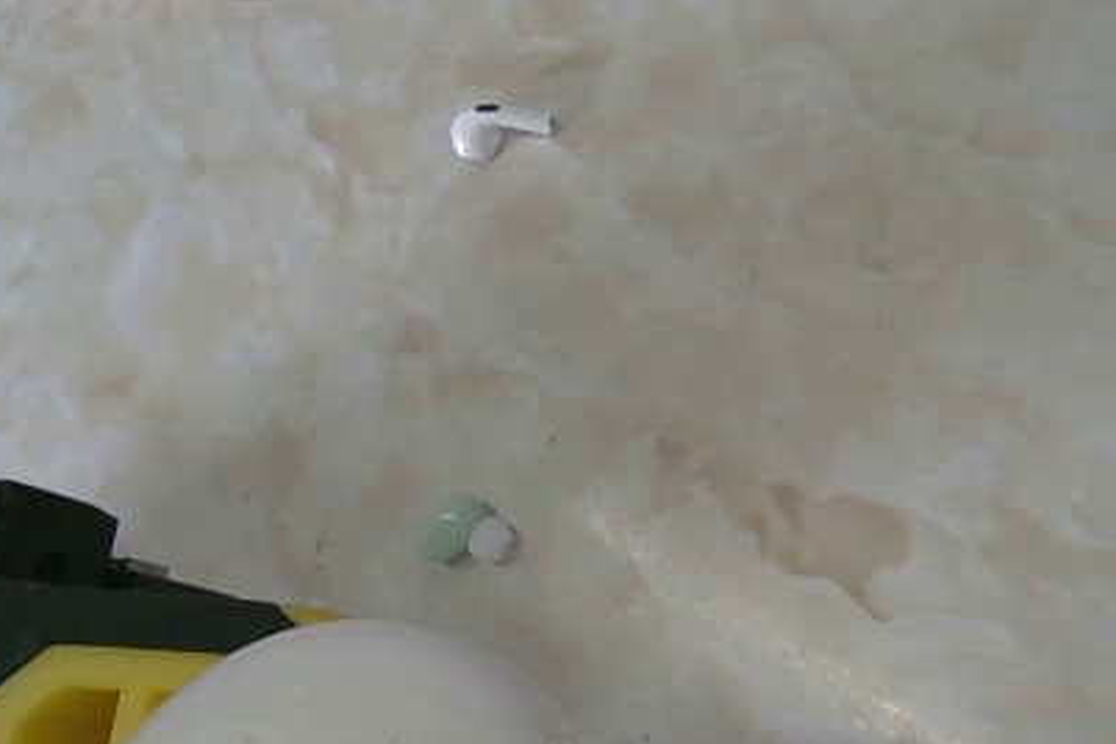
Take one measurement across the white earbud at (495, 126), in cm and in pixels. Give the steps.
Real size ≈ 2.8 cm
Edges: (453, 144), (535, 111)
Size in pixels = sqrt((535 - 453)^2 + (144 - 111)^2) = 88 px
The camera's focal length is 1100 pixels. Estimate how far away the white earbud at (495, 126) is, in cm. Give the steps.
Distance from the camera = focal length * real size / size in pixels = 1100 * 2.8 / 88 = 35.0 cm
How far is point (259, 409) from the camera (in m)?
0.35
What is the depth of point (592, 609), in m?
0.30
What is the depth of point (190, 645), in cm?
11.4
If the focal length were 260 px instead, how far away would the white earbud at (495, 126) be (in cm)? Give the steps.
Distance from the camera = focal length * real size / size in pixels = 260 * 2.8 / 88 = 8.3 cm
